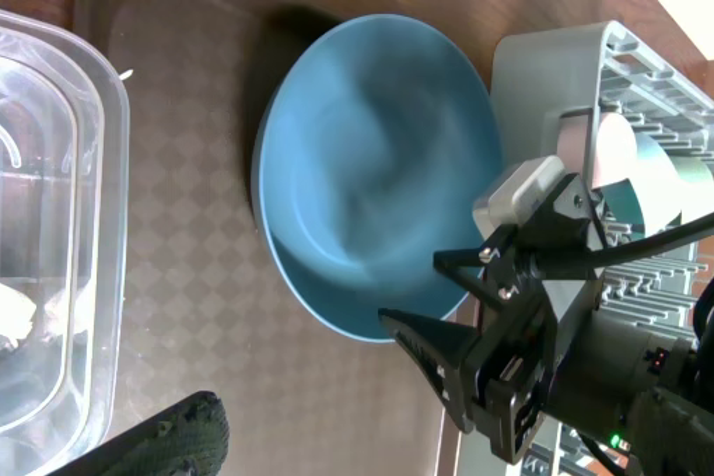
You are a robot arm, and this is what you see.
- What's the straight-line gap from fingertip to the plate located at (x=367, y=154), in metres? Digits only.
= 0.256
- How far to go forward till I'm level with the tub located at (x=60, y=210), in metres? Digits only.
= 0.119
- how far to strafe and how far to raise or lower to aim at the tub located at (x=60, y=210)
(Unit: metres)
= left 0.164, up 0.000
